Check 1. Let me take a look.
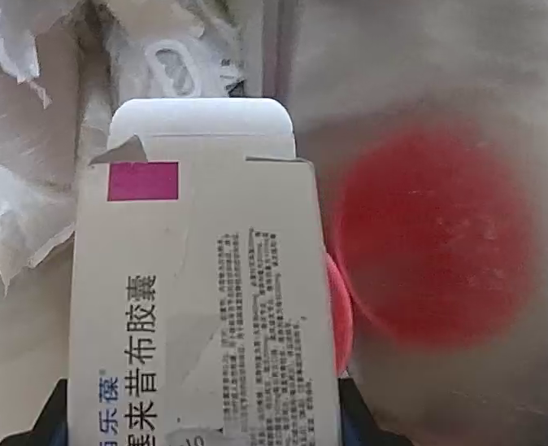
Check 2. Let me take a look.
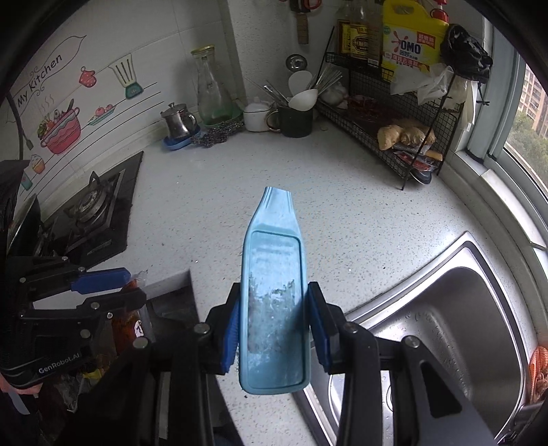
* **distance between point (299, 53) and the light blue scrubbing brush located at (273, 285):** 55.6cm
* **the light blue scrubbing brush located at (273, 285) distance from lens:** 10.4cm
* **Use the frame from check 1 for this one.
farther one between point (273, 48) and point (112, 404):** Point (273, 48)
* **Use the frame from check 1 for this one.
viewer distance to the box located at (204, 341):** 9.7cm
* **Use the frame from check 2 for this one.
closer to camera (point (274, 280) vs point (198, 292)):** Point (274, 280)
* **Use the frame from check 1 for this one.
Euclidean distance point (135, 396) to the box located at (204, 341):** 1.8cm
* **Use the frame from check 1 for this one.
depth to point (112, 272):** 10.0cm
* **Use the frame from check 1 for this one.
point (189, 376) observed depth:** 9.3cm
